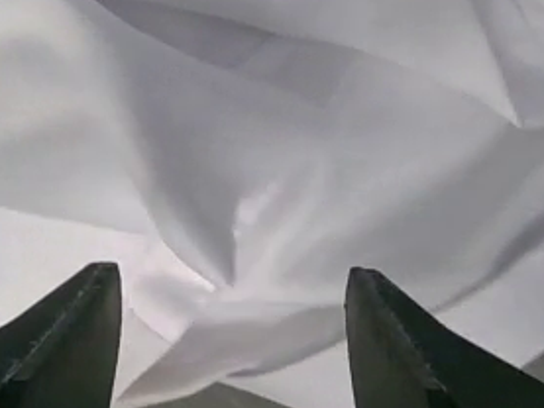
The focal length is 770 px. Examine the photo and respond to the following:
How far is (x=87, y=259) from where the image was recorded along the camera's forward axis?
0.235 metres

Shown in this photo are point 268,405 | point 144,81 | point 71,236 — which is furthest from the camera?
point 268,405

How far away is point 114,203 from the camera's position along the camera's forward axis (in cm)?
19.6

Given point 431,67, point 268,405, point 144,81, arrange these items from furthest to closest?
point 268,405, point 431,67, point 144,81

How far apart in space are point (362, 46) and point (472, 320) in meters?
0.083

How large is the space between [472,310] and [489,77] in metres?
0.065

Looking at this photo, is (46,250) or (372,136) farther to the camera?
(46,250)

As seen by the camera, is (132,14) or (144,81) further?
(132,14)

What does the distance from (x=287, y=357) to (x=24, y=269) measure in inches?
3.48

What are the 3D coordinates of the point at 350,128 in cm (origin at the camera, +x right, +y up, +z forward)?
(2.1, 2.0, 20.8)

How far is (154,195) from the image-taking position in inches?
7.00

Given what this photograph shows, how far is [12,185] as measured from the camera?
0.198m

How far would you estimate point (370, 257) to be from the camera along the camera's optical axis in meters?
0.217

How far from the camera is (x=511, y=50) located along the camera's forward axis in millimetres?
197

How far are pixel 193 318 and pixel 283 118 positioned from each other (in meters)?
0.073

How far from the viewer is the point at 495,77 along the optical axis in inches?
7.79

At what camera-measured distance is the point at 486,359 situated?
9.7cm

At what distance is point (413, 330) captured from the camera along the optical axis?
0.107 meters

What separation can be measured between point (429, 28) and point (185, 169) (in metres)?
0.073

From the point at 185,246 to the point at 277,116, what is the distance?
0.140ft

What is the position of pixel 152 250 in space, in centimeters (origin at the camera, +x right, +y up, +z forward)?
(-3.6, -1.4, 23.1)

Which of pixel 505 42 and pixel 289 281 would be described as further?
pixel 289 281

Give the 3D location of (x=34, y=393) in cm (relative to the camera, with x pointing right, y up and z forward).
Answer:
(-2.7, -2.2, 8.8)
